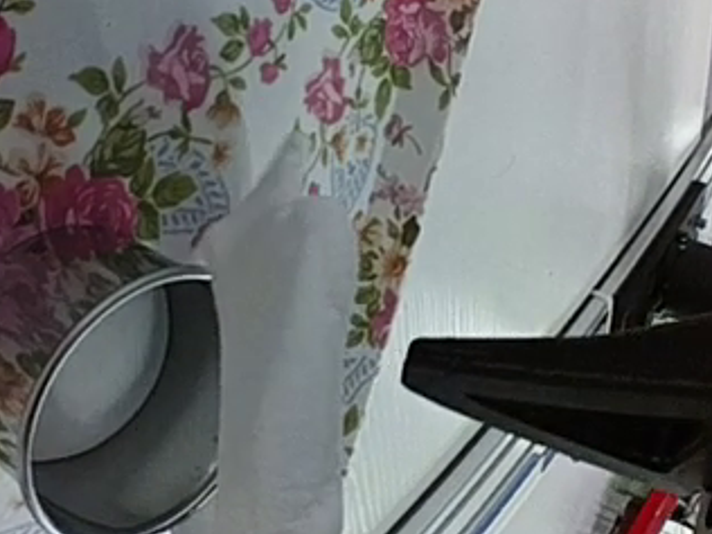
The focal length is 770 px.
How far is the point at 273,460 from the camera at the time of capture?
8.3 centimetres

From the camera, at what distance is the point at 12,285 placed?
13.6cm

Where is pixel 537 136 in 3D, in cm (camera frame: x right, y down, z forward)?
(8.1, -5.7, 33.3)

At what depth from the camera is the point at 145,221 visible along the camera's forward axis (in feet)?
0.549

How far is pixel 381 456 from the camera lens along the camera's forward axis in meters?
0.312

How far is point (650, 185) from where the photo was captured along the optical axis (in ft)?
1.716

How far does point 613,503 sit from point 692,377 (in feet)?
2.323

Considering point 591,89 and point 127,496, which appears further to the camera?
point 591,89

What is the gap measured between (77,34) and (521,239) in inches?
10.11

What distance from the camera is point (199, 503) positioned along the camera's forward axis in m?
0.160

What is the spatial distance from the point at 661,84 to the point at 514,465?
26.4 centimetres

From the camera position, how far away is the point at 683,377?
12.0 cm

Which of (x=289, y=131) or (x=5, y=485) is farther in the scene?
(x=289, y=131)

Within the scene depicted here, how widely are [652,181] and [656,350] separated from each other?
441 mm

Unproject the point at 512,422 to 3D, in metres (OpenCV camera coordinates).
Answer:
(0.031, 0.031, 0.150)

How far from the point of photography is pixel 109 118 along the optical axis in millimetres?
150
